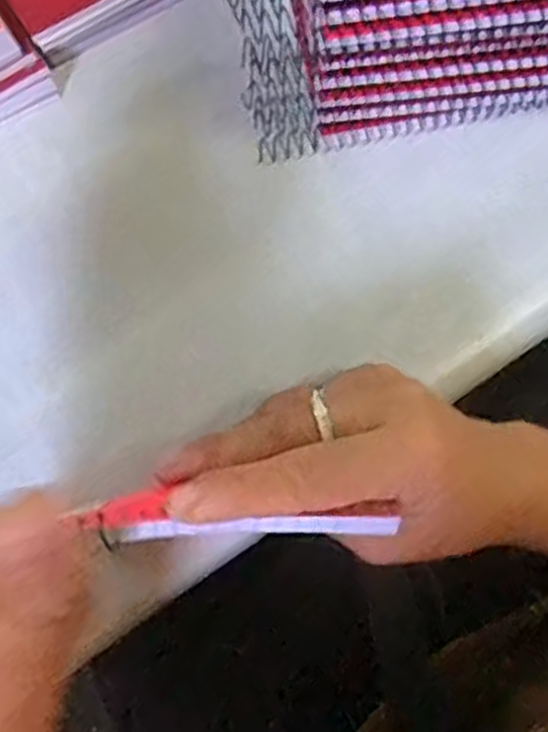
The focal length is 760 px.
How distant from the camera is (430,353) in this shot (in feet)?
1.072

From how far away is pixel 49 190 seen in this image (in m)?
0.339

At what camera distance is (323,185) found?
338 mm

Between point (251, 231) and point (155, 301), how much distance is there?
0.174ft

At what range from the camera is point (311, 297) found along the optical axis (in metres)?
0.334

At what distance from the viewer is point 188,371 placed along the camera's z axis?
33.0cm

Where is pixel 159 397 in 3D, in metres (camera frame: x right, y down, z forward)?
(-0.048, 0.012, 0.327)

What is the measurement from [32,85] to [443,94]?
18.7 cm

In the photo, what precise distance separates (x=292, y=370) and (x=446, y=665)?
0.166 metres

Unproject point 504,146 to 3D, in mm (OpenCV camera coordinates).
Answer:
(107, -102, 339)

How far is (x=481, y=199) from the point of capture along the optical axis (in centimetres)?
33.8

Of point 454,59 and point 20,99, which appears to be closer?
point 454,59

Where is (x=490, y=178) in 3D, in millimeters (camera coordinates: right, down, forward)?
(100, -87, 339)

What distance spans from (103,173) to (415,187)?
0.142 metres

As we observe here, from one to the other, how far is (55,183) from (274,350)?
4.92 inches

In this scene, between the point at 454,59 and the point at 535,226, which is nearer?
the point at 454,59

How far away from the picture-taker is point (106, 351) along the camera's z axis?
1.091 ft

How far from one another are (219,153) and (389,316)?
0.107 metres

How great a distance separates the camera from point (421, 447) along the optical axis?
25.6 cm

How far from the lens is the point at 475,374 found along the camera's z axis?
0.327 meters
